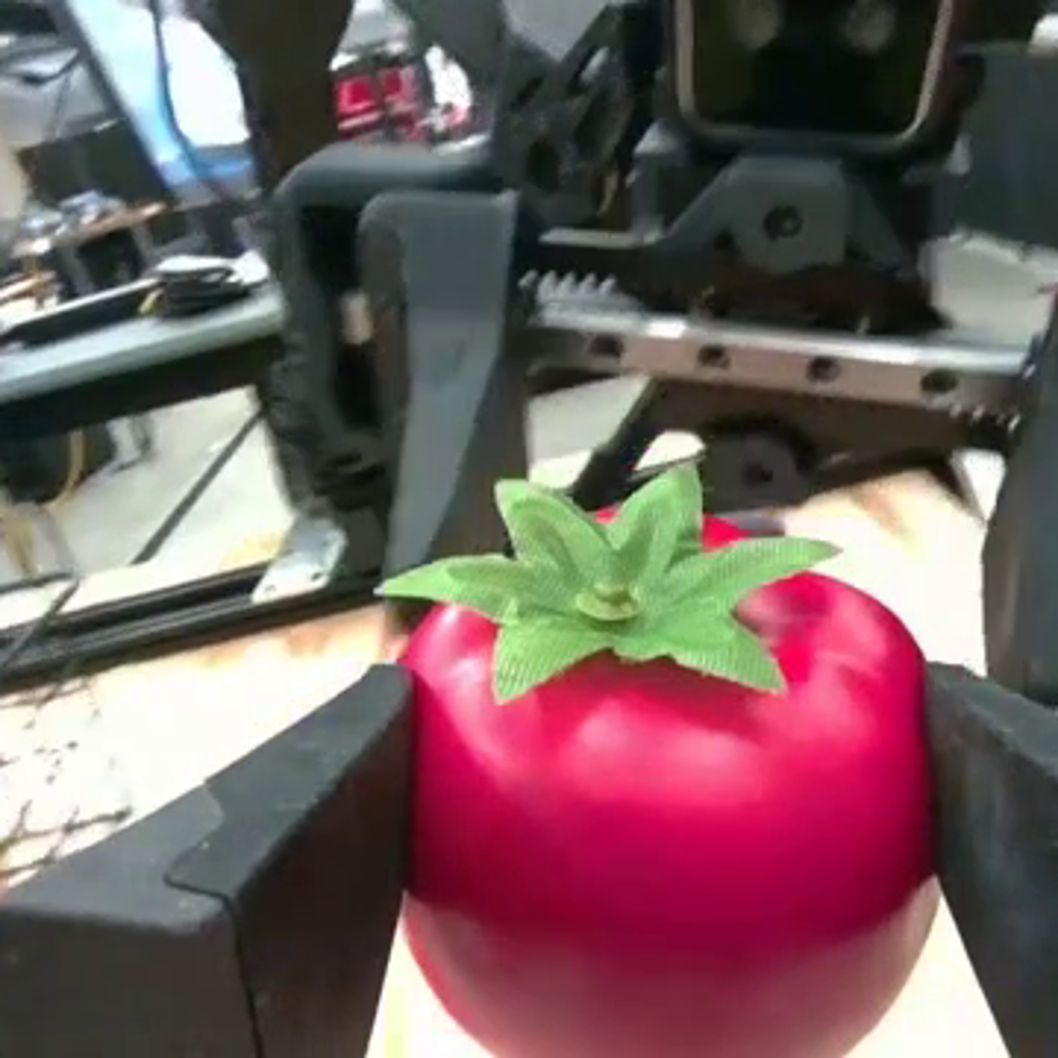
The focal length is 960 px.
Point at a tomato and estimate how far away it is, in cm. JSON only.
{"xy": [668, 909], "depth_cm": 8.5}
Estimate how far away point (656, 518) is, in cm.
10.4
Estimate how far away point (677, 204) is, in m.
0.173
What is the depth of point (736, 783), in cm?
8.6
